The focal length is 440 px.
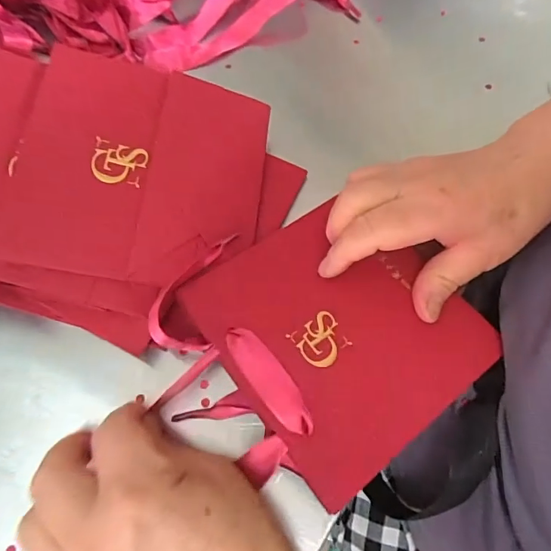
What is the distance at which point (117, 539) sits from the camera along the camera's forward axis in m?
0.17

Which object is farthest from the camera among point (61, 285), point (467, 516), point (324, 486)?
point (467, 516)

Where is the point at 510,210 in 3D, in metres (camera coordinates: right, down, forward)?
(0.124, -0.035, 0.228)

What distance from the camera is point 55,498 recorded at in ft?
0.60

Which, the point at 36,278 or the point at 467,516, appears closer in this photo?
the point at 36,278

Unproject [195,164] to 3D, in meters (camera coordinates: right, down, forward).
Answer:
(-0.052, -0.071, 0.278)

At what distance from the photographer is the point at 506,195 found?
227 millimetres

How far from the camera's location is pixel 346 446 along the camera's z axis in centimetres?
22.3

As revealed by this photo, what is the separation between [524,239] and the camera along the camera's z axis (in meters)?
0.24

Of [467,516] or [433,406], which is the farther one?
[467,516]

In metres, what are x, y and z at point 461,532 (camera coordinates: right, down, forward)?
(0.121, 0.167, 0.289)

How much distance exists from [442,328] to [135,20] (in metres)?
0.34

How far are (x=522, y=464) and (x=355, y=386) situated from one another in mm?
93

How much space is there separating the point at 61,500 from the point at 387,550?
275 millimetres

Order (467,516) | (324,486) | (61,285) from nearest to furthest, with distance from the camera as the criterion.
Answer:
(324,486), (61,285), (467,516)

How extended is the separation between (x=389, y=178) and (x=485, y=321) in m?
0.10

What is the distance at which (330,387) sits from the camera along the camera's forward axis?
0.24 metres

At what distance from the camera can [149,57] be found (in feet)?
1.09

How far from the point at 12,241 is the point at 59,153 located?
0.185 feet

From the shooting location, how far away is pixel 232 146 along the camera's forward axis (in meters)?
0.29

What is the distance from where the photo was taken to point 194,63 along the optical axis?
1.141 feet

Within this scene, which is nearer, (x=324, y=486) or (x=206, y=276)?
(x=324, y=486)

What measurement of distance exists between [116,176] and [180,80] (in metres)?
0.08
